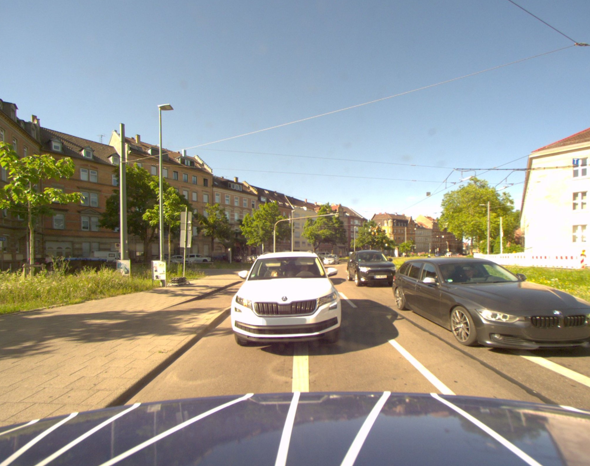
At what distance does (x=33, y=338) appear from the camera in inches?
200

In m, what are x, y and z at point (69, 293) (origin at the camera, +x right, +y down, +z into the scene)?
(-7.20, 1.96, 8.44)

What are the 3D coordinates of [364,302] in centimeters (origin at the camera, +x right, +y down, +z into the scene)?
(236, 236, 880)

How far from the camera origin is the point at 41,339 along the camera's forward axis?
4.99 metres

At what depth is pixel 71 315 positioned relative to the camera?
6.94 meters

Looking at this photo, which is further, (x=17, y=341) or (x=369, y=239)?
(x=369, y=239)

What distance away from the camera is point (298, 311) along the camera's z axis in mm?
3840

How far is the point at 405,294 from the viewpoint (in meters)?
6.33

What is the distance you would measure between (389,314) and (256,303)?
4472 millimetres

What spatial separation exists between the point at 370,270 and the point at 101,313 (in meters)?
9.60

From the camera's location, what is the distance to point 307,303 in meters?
4.02

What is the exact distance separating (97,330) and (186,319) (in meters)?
1.88

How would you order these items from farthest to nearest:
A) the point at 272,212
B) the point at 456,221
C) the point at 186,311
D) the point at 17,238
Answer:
the point at 456,221, the point at 272,212, the point at 17,238, the point at 186,311

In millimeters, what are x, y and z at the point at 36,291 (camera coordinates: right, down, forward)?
(-8154, 1876, 8365)

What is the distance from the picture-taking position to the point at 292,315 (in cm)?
385

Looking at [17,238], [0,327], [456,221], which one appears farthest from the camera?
[456,221]

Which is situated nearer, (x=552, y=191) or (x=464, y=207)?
(x=552, y=191)

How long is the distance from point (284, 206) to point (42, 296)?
68533mm

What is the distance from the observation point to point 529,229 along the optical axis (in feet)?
130

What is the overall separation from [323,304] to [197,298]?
25.4ft

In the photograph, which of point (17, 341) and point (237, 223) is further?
point (237, 223)

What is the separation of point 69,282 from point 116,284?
141cm

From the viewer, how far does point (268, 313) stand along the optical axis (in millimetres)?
3811
